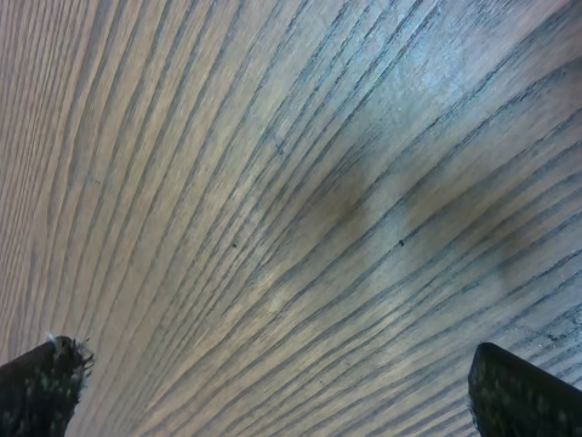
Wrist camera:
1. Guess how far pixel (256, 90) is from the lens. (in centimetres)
I'd say 13.9 cm.
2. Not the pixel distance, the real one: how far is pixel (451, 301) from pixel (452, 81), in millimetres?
About 70 mm apart.
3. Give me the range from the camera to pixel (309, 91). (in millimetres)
Somewhere near 130 mm.
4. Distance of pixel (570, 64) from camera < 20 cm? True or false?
true
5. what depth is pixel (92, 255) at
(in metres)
It's roughly 0.214 m from the lens.
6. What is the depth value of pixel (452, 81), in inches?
Its depth is about 4.4 in.
